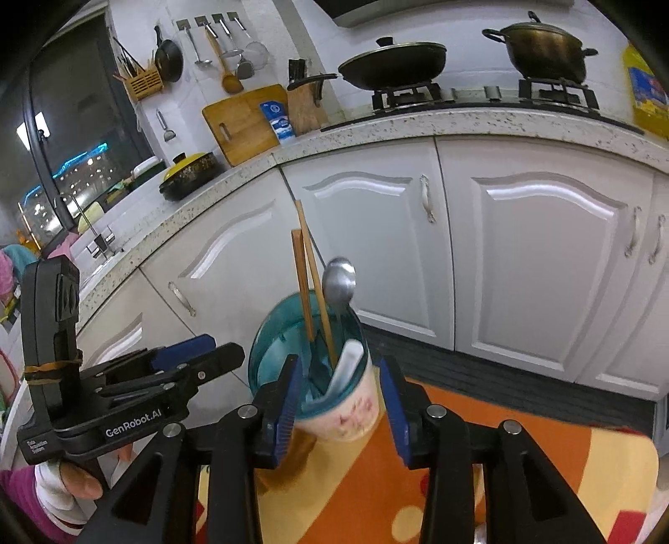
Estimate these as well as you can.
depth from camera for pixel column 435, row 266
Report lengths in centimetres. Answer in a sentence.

The range from the camera to pixel column 435, row 266 is 59.9 cm.

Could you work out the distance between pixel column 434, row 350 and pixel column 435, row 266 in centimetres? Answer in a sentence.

The actual distance between pixel column 434, row 350 and pixel column 435, row 266 is close to 38.5 cm.

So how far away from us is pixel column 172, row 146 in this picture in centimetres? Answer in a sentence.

The camera sees pixel column 172, row 146 at a depth of 79.3 cm.

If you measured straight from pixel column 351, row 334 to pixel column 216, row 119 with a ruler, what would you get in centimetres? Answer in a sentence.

The 3D distance between pixel column 351, row 334 and pixel column 216, row 119 comes to 92.6 cm.

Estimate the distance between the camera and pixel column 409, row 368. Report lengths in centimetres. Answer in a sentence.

The camera sees pixel column 409, row 368 at a depth of 84.4 cm.

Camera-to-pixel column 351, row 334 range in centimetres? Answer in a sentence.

From the look of it, pixel column 351, row 334 is 23.5 cm from the camera.

